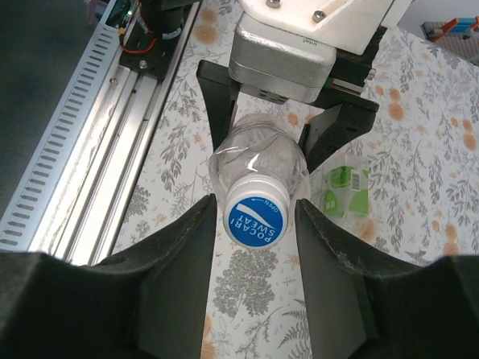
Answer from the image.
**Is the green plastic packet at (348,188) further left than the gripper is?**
No

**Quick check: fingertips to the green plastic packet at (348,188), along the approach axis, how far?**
The approach depth from the fingertips to the green plastic packet at (348,188) is about 207 millimeters.

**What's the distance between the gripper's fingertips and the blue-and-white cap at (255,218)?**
Distance from the fingertips to the blue-and-white cap at (255,218): 10 millimeters.

